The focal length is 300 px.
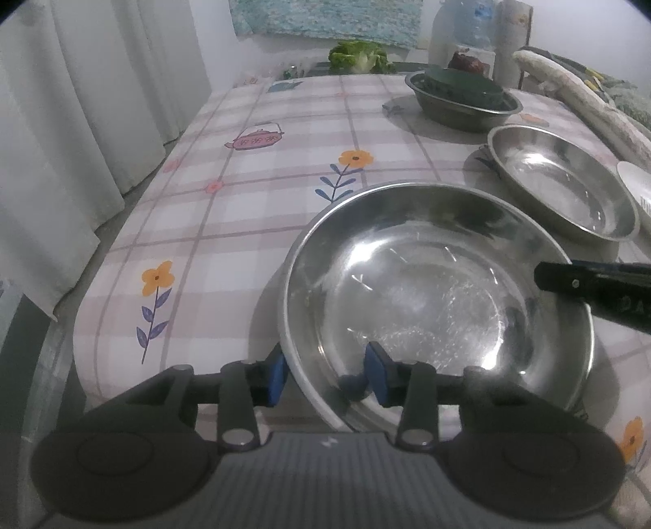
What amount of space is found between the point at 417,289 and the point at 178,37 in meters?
1.772

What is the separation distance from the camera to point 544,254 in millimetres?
166

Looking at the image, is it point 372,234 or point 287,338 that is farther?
point 372,234

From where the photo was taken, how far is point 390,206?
0.650ft

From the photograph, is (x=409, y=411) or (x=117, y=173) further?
(x=117, y=173)

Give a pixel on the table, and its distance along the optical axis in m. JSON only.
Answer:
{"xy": [228, 212], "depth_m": 0.261}

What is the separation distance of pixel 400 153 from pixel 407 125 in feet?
0.253

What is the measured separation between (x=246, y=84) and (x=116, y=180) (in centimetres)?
104.4

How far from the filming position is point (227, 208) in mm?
263

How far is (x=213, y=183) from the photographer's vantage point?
0.294m

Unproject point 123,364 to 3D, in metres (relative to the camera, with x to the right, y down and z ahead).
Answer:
(-0.143, 0.062, 0.171)

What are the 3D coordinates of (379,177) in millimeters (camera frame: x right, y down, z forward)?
(50, -94, 276)

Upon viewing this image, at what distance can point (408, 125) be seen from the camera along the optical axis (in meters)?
0.343

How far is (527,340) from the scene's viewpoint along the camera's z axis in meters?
0.156

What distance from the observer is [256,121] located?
383mm

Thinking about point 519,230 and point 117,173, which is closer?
point 519,230

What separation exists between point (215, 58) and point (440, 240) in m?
1.857

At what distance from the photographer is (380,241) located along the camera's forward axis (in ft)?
0.654
